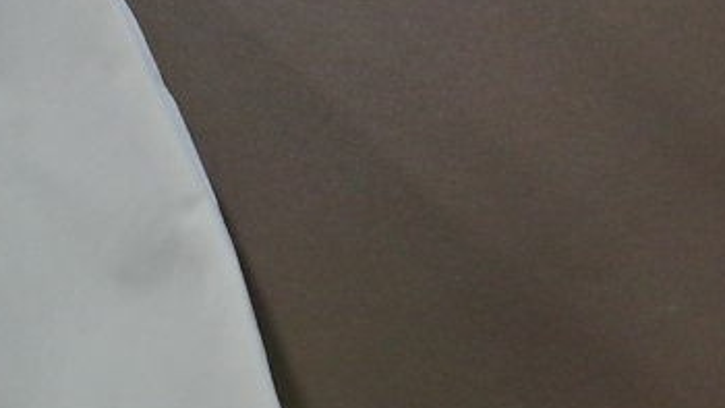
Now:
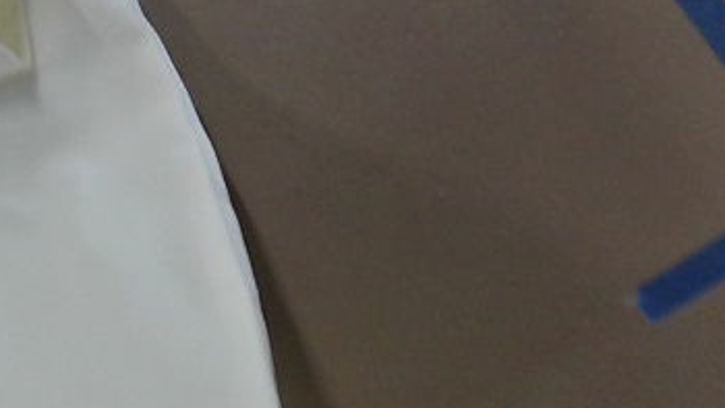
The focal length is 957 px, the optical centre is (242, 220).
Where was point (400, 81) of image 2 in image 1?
[612, 161]
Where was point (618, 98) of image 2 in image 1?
out of view
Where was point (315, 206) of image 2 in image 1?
[497, 319]
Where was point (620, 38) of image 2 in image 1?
out of view
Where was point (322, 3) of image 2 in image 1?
[505, 60]
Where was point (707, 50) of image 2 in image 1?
out of view
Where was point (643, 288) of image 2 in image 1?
out of view
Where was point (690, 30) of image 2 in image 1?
out of view
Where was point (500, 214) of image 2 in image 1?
out of view
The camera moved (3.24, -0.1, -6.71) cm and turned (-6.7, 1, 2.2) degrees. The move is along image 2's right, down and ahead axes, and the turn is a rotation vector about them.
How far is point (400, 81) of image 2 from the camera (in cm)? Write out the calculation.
Same point in image 1: (612, 161)
Lens distortion: small
Corrected for the turn = (612, 161) rotated by (6.7, -1, -2.2) degrees = (594, 34)
Parallax in x = 594 − 400 = 194 px
Pixels from centre = 594 − 242 = 352 px
Depth = (focal length × move right − pixels from centre × move ahead) / parallax = (957 × 3.24 − 352 × (-6.71)) / 194 = (3100.68 − (-2361.92)) / 194 = 5462.6 / 194 = 28.2 cm
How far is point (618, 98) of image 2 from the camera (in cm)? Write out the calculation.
Same point in image 1: out of view, so can't triangulate
Depth ≈ 26.8 cm
